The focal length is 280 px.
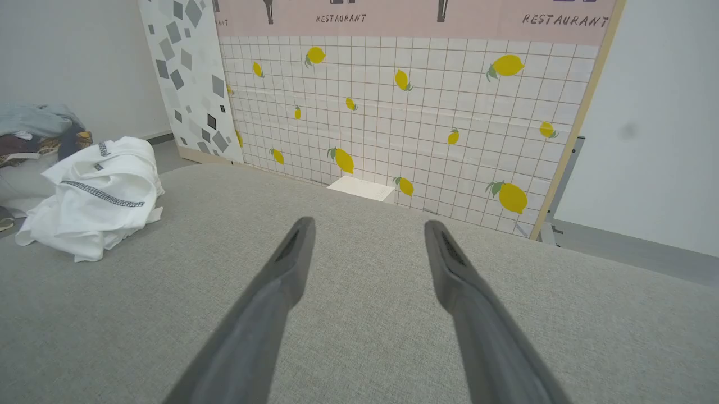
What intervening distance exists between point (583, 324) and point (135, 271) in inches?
18.41

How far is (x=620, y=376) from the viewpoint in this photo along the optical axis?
208mm

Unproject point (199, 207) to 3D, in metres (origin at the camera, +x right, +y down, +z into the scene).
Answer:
(-0.246, 0.011, 0.425)

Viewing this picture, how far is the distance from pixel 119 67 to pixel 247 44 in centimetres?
105.5

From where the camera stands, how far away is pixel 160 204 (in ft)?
1.438

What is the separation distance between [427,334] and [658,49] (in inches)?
37.64

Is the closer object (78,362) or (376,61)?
(78,362)

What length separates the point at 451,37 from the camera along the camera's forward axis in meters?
0.716

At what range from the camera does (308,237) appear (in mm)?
102

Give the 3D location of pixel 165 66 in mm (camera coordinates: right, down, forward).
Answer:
(-916, -639, 1281)

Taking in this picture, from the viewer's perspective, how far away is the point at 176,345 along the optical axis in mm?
231

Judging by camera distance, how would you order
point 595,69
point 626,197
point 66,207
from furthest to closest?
point 626,197 > point 595,69 > point 66,207

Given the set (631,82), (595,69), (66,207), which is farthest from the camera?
(631,82)

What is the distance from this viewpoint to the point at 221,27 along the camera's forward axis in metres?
1.041

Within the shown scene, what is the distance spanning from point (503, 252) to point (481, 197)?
552mm

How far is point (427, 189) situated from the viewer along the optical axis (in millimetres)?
935

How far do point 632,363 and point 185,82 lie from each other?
1624mm

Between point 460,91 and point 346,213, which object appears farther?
point 460,91

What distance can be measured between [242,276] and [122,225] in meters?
0.181

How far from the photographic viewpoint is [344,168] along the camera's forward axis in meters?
1.062

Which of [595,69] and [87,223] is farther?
[595,69]

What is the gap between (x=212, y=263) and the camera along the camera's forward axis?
0.316m

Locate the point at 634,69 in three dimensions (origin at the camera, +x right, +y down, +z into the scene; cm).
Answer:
(72.9, -34.6, 69.1)
